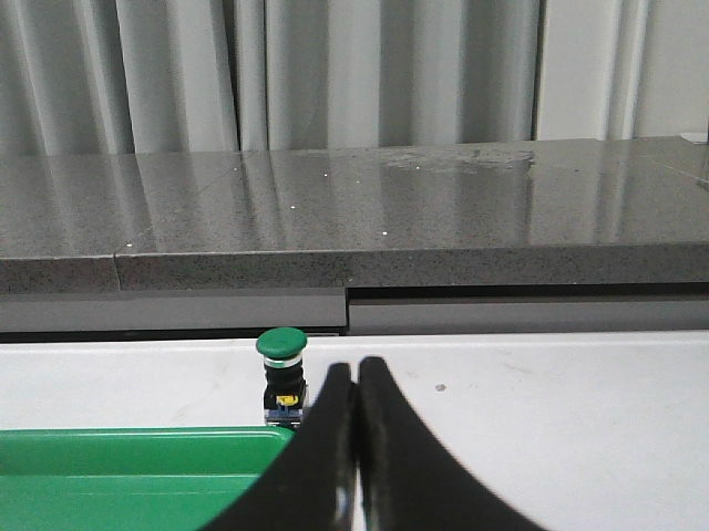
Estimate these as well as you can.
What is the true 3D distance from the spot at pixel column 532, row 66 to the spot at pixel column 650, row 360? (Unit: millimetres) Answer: Approx. 725 mm.
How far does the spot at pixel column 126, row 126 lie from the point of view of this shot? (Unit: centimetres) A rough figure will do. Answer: Approx. 115 cm.
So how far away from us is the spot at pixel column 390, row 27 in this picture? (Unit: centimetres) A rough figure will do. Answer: Approx. 105 cm.
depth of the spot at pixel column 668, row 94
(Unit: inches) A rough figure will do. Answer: Approx. 42 in.
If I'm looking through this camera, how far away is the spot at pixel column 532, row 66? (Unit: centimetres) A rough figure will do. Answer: Approx. 106 cm.
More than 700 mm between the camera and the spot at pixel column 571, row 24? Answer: Yes.
